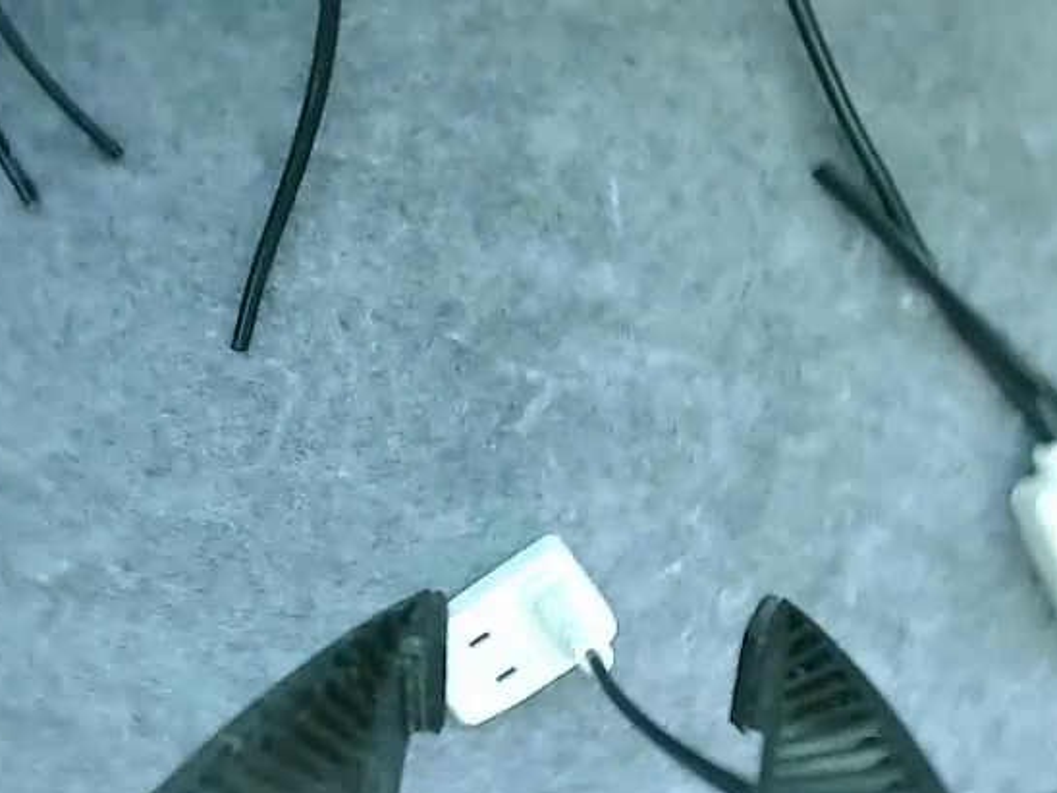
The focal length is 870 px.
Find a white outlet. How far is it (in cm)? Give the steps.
Location: (517, 647)
Edge pixels: (490, 571), (542, 687)
Apparent size = sqrt((542 - 490)**2 + (687 - 571)**2) = 127 px
Physical size ~ 3.3 cm
Distance from the camera = focal length * physical size / apparent size = 870 * 3.3 / 127 = 22.6 cm
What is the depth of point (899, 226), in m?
0.207
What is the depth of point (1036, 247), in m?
0.210
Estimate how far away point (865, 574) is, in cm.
23.0
